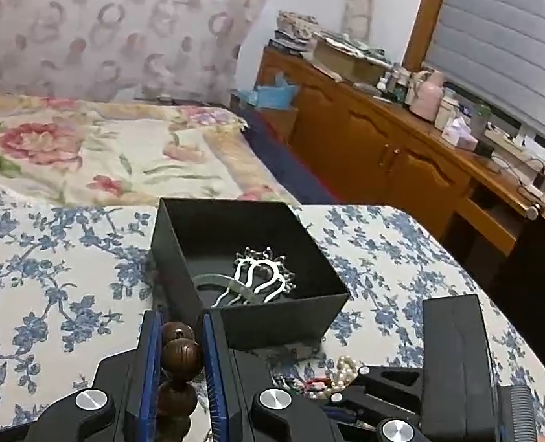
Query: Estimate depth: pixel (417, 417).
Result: Approx. 0.21 meters
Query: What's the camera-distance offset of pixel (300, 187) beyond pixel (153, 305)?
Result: Approx. 0.96 meters
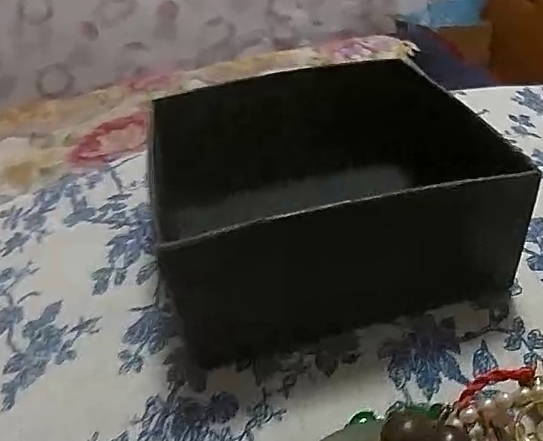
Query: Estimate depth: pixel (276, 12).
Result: Approx. 2.06 meters
